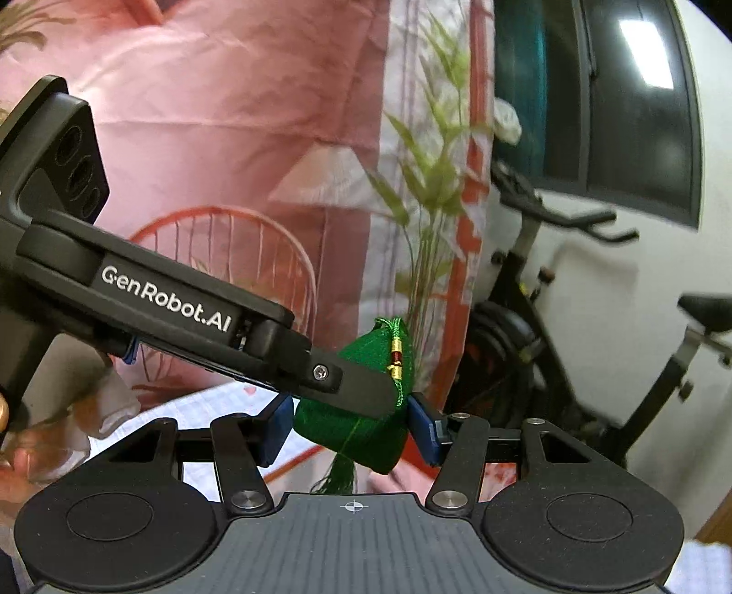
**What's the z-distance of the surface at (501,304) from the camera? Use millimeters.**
994 mm

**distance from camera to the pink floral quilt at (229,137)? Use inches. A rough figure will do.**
19 in

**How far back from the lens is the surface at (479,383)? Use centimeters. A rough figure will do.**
105 cm

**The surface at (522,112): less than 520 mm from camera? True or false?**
false

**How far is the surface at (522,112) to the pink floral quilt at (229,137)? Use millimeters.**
1391 mm

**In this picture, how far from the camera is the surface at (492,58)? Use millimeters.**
706 mm

